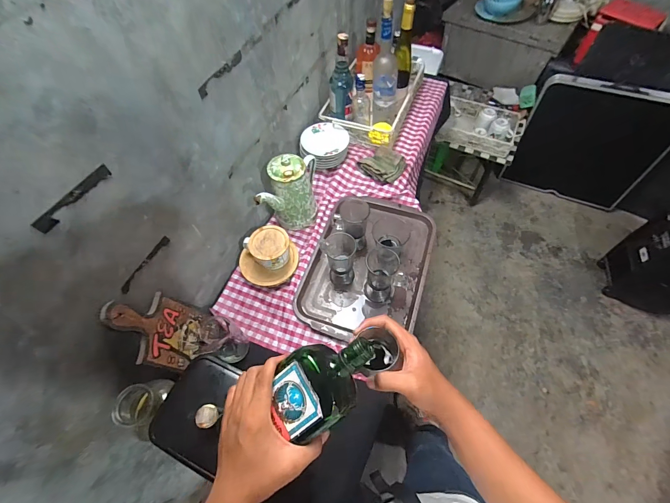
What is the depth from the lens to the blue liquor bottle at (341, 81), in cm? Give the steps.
Edges: (342, 32), (341, 119)
Physical size across the view: about 26.6 cm
Apparent size = sqrt((342 - 341)^2 + (119 - 32)^2) = 87 px
Focal length: about 310 px
Depth = focal length * physical size / apparent size = 310 * 26.6 / 87 = 94.8 cm
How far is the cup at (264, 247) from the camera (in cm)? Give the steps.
Edges: (243, 242), (290, 242)
Physical size across the view: about 12.4 cm
Apparent size = 290 - 243 = 47 px
Depth = focal length * physical size / apparent size = 310 * 12.4 / 47 = 81.8 cm
